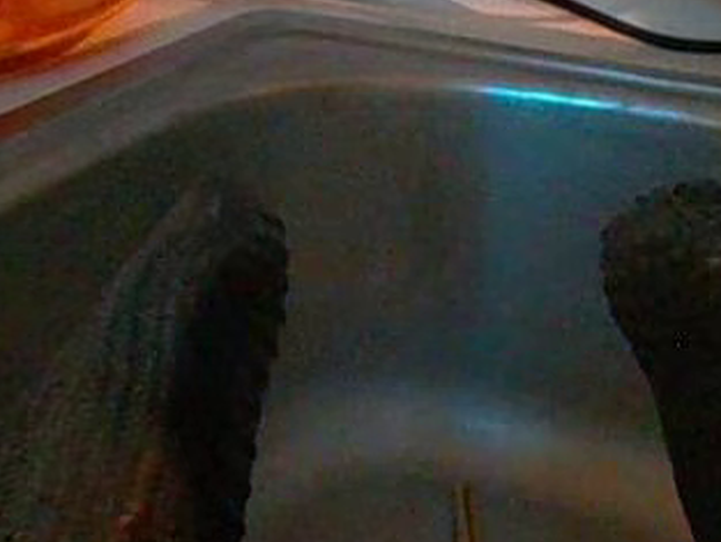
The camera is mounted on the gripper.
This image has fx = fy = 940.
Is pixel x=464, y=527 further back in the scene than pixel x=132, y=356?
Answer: Yep.
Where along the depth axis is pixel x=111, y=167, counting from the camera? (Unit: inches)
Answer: 11.1
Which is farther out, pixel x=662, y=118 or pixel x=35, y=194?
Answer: pixel x=662, y=118
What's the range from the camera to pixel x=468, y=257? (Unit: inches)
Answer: 14.8
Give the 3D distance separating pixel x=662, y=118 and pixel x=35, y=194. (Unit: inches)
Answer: 8.9
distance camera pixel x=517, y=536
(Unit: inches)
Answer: 15.0
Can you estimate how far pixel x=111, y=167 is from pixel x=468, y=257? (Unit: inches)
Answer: 6.1
